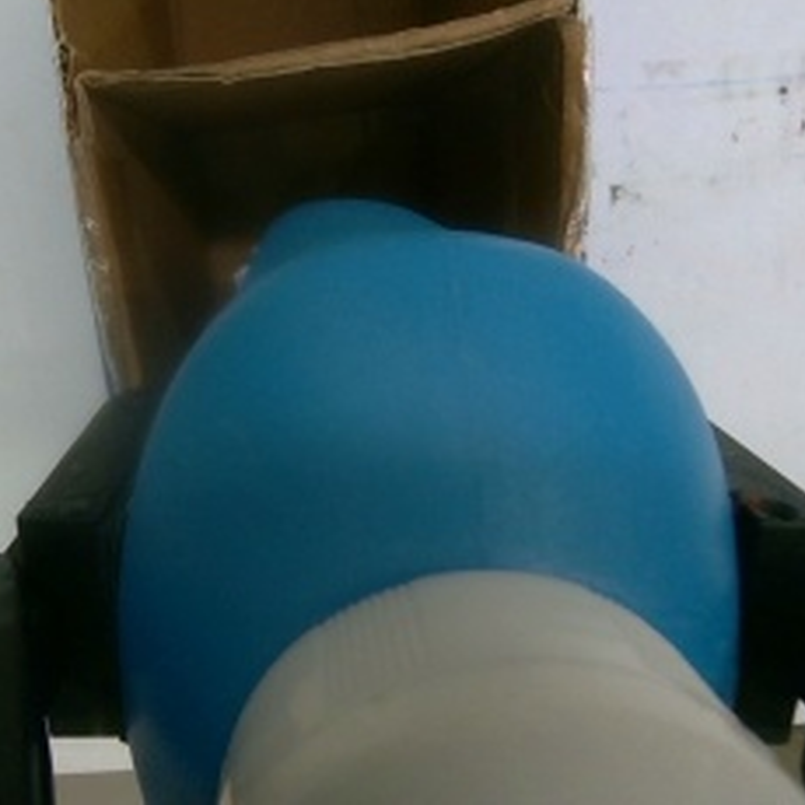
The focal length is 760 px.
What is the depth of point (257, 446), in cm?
7.2
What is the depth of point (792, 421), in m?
0.35
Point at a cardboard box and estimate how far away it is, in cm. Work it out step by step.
Pixel: (411, 61)
Opposite edges: (78, 177), (582, 114)
Size in the image = sqrt((582 - 78)^2 + (177 - 114)^2) = 508 px
Real size: about 10.0 cm
Depth = focal length * real size / size in the image = 760 * 10.0 / 508 = 15.0 cm
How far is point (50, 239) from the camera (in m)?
0.32
